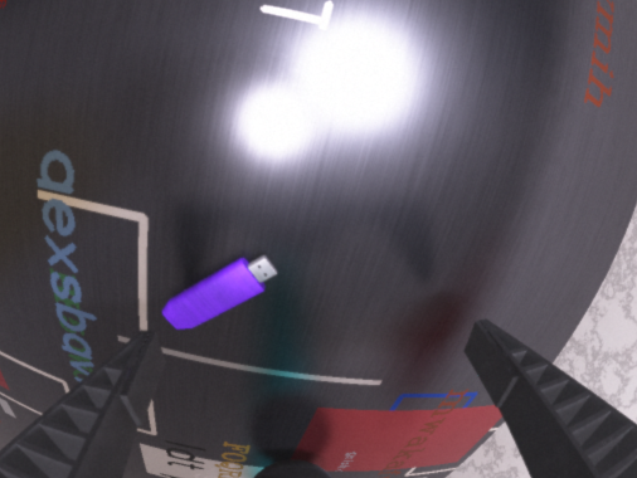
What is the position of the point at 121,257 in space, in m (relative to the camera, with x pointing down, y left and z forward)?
(0.007, 0.072, 0.104)

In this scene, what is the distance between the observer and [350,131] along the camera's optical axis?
3.71 inches

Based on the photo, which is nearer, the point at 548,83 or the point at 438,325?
the point at 548,83

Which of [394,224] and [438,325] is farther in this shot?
[438,325]

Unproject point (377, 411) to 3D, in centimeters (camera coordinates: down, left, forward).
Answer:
(9.1, -3.2, 15.4)

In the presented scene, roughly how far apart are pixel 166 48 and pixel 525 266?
0.160 m

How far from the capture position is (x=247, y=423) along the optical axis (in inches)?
5.87

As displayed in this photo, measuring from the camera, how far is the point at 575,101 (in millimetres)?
95

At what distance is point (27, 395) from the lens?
0.451 feet

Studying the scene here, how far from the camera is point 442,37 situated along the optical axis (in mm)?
84

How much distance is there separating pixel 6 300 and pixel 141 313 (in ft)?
0.277

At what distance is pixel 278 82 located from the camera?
86 millimetres

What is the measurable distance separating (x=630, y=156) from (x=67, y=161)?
249 millimetres

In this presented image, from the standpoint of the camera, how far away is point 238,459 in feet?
0.548

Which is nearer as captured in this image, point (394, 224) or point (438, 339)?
point (394, 224)

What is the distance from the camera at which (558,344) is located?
6.07 inches

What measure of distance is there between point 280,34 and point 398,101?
0.134ft
